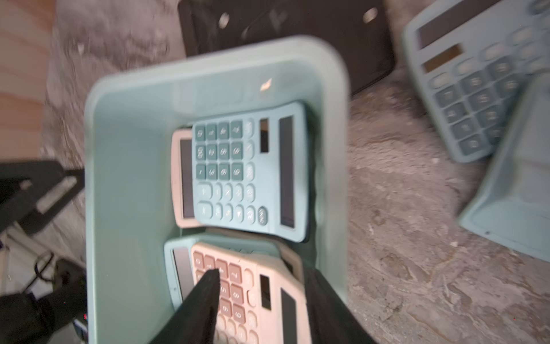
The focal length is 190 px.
Input: Compute the distance along the gripper's forward axis from the finger tips to the cream calculator at 182,178. (in millimetres) Tell me briefly.
Output: Approximately 138 millimeters.
Input: sideways move needed to align with the cream calculator at 182,178 (millimetres)? Tell me briefly.
Output: Should be 100 millimeters left.
